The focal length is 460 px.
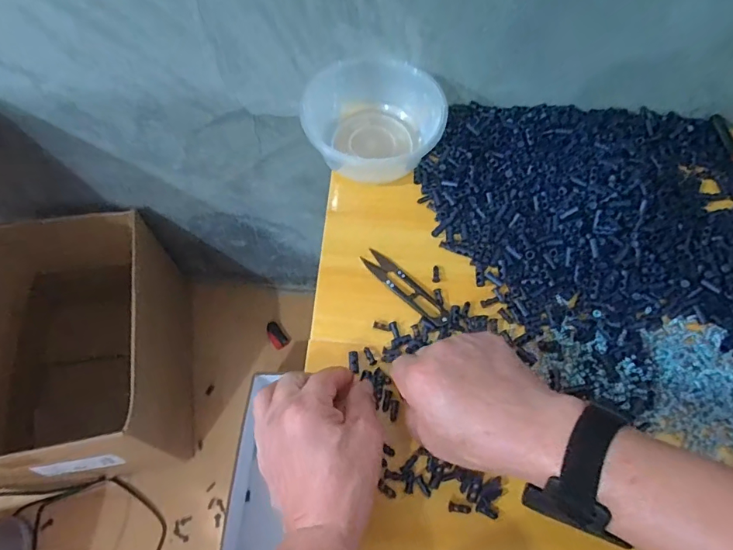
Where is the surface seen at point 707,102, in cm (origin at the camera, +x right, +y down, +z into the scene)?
(38.0, -19.3, 51.9)

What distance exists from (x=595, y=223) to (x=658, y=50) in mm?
197

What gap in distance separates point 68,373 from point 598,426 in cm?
92.4

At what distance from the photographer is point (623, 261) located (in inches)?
16.84

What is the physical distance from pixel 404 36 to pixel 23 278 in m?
0.760

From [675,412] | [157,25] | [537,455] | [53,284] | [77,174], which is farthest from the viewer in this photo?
[53,284]

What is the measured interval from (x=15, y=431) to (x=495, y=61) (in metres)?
0.925

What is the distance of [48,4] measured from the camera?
0.465 meters

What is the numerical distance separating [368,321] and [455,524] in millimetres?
173

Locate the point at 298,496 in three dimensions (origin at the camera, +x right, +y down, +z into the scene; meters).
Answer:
(-0.044, 0.142, 0.297)

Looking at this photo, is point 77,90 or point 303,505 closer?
point 303,505

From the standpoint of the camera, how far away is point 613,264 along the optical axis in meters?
0.429

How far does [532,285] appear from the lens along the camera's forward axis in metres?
0.432

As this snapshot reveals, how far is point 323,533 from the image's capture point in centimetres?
27.8

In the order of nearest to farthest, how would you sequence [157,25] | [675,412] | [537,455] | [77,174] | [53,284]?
[537,455], [675,412], [157,25], [77,174], [53,284]

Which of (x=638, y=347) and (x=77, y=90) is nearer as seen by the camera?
(x=638, y=347)

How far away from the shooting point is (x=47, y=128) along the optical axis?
2.087 ft

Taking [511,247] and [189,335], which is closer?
[511,247]

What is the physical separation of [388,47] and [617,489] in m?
0.438

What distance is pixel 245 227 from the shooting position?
80.1 centimetres

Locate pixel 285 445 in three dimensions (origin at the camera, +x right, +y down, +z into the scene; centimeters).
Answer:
(-5.5, 11.4, 31.2)

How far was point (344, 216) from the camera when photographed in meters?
0.473

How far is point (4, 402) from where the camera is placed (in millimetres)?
770
